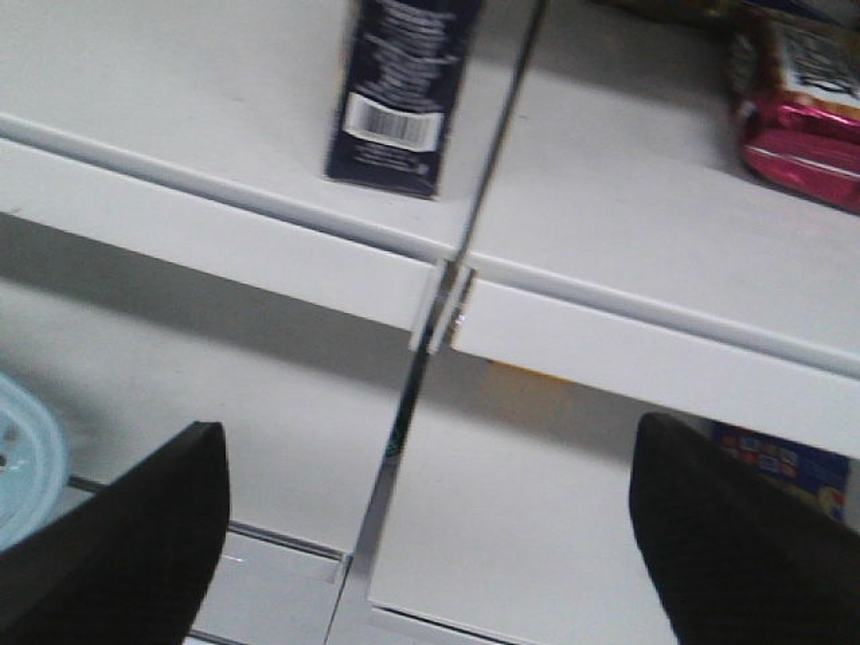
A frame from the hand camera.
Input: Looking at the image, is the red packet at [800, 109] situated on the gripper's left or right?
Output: right
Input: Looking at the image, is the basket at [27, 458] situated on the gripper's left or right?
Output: left
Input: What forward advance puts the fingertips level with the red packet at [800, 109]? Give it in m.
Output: 0.163m
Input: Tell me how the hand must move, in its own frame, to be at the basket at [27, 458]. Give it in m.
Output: 0.215m to the left / 0.139m down / 0.211m forward
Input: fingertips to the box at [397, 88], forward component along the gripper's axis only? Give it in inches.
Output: 4.8in
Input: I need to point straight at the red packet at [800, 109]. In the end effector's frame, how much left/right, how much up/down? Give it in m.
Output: 0.143m to the right / 0.048m up
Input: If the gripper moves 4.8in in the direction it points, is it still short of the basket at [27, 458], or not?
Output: yes
